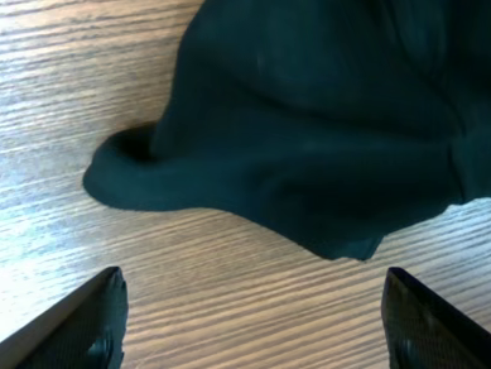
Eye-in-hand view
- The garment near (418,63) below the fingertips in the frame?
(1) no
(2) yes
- (1)
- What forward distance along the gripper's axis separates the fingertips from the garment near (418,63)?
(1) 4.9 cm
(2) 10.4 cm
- (2)
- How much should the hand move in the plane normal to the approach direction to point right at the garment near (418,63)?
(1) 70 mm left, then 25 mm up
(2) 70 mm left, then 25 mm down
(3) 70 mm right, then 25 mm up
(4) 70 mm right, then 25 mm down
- (3)
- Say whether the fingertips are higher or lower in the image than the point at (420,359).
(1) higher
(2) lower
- (1)
